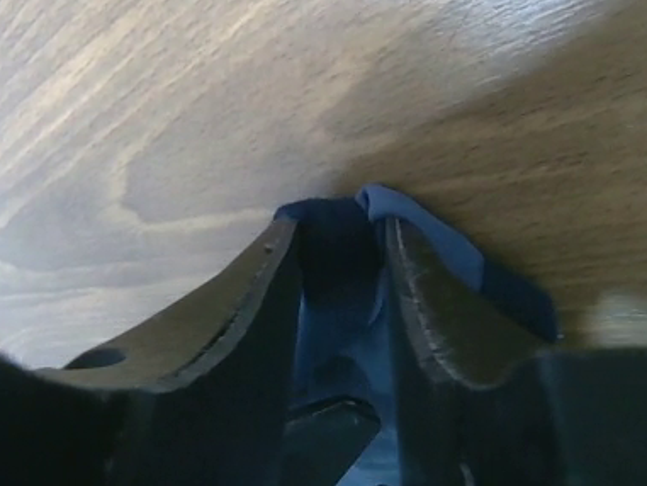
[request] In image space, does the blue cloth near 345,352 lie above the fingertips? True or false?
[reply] False.
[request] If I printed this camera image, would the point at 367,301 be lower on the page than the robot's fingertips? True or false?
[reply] True.
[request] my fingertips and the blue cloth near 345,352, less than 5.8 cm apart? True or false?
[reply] True.
